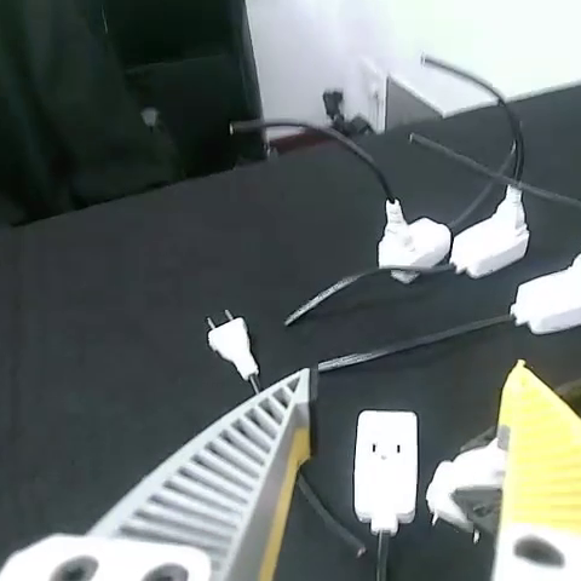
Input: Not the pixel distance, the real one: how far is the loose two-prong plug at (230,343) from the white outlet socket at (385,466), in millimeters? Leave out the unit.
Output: 123
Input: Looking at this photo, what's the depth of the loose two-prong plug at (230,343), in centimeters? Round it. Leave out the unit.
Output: 33
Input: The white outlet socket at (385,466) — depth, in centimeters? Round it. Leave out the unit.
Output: 26
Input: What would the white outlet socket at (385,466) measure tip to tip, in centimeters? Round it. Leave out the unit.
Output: 6
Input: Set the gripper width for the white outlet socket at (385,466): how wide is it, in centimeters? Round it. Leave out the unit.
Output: 3
